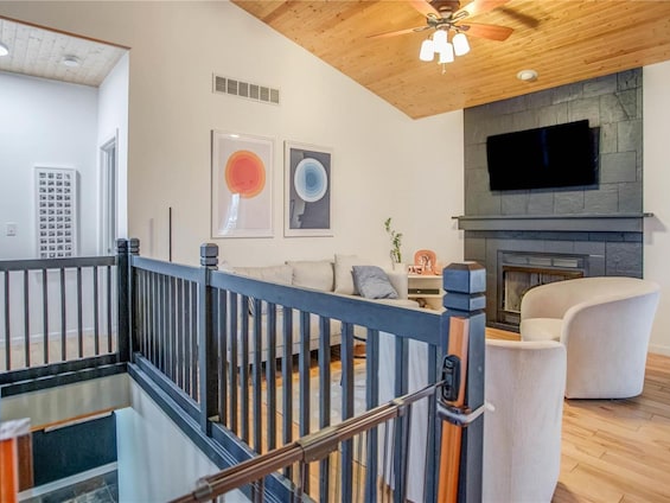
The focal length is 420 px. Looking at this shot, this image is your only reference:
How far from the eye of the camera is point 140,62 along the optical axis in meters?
3.63

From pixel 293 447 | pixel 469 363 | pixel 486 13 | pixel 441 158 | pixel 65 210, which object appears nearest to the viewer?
pixel 293 447

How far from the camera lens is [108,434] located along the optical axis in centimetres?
323

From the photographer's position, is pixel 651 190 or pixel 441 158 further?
pixel 441 158

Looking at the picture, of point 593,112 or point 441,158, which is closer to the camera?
point 593,112

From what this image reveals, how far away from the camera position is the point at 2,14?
3.03 meters

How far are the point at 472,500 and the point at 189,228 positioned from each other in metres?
3.42

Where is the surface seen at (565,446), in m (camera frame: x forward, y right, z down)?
(2.54, 1.35, 1.15)

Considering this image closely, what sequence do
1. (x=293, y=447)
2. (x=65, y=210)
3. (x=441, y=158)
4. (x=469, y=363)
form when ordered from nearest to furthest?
(x=293, y=447) < (x=469, y=363) < (x=65, y=210) < (x=441, y=158)

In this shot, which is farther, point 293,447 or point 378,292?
point 378,292

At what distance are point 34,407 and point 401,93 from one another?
4853mm

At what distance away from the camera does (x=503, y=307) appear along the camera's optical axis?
5239mm

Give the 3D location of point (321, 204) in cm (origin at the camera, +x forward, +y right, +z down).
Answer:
(497, -16, -55)

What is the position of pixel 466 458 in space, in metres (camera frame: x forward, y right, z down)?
(1.10, 0.34, 0.53)

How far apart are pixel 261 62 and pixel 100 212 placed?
7.66 feet

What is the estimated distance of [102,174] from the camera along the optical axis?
177 inches

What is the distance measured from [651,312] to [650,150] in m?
1.89

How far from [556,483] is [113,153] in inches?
183

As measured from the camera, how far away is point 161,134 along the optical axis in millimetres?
3760

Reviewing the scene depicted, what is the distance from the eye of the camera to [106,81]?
14.0 ft

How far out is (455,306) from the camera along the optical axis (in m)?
1.09

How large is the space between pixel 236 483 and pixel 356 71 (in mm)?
5013

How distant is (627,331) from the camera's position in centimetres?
303
